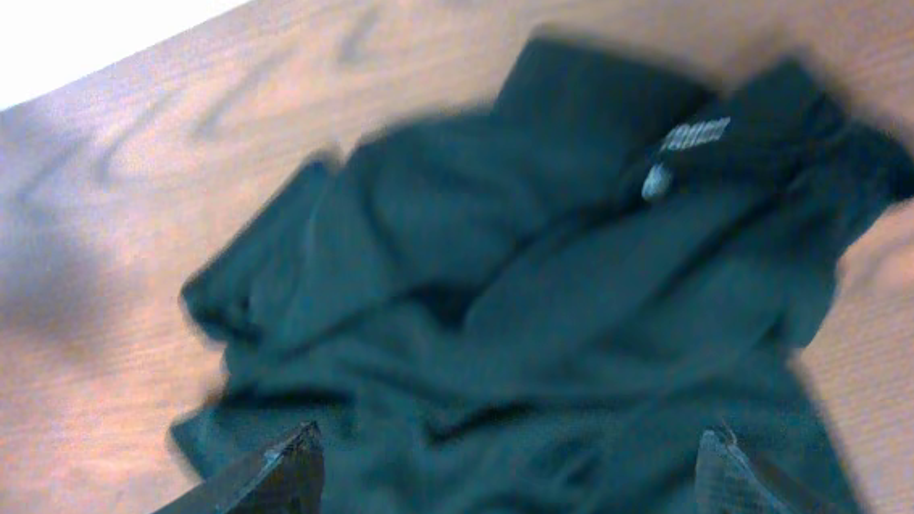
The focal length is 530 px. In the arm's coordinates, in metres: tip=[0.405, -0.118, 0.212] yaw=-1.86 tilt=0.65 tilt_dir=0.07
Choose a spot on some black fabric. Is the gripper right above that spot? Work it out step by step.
Black fabric: pixel (513, 323)
Going straight down, the gripper lands at: (610, 398)
Offset right in the image ≈ -0.056 m
Offset up in the image ≈ 0.044 m
Image right, in the arm's axes = (cos(yaw), sin(yaw)) = (cos(-1.86), sin(-1.86)) = (-0.285, -0.958)
Image up, in the arm's axes = (-sin(yaw), cos(yaw)) = (0.958, -0.285)
Move = offset right × image right + offset up × image up = -0.056 × (-0.285, -0.958) + 0.044 × (0.958, -0.285) = (0.058, 0.041) m
New position = tip + move = (0.405, -0.118) + (0.058, 0.041) = (0.463, -0.077) m
Distance to move = √(0.058² + 0.041²) = 0.071 m
Lined up (within 0.02 m)? 0.071 ≥ 0.02, so no
